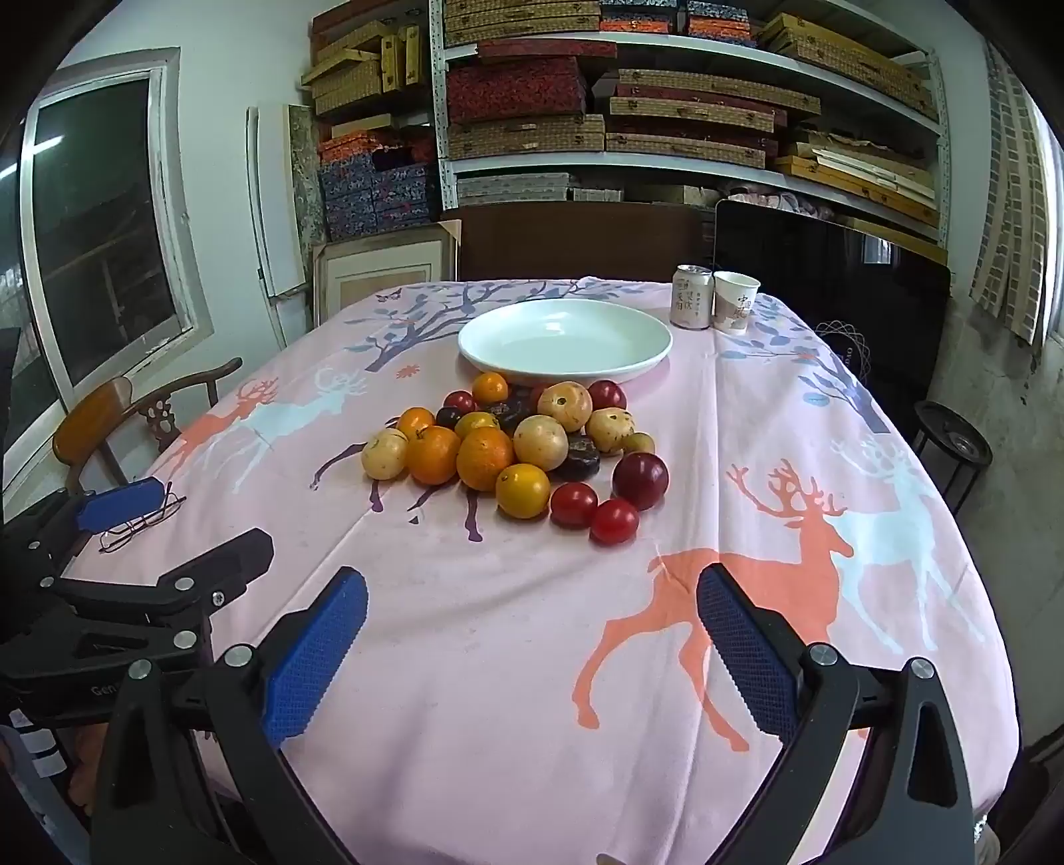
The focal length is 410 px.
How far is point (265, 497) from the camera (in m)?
0.30
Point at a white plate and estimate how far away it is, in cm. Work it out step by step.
Location: (570, 337)
Endpoints: (458, 340), (671, 342)
Size in the image = sqrt((671 - 458)**2 + (342 - 340)**2) = 213 px
Real size ~ 25.5 cm
Depth = focal length * real size / size in the image = 410 * 25.5 / 213 = 49.1 cm
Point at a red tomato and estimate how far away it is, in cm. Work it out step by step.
Location: (574, 503)
Endpoints: (550, 505), (598, 505)
Size in the image = 598 - 550 = 48 px
Real size ~ 3.2 cm
Depth = focal length * real size / size in the image = 410 * 3.2 / 48 = 27.3 cm
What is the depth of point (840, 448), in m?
0.31
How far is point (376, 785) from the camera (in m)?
0.14
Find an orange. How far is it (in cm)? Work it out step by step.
Location: (485, 452)
Endpoints: (465, 484), (501, 430)
Size in the image = sqrt((501 - 465)**2 + (484 - 430)**2) = 65 px
Real size ~ 4.7 cm
Depth = focal length * real size / size in the image = 410 * 4.7 / 65 = 29.6 cm
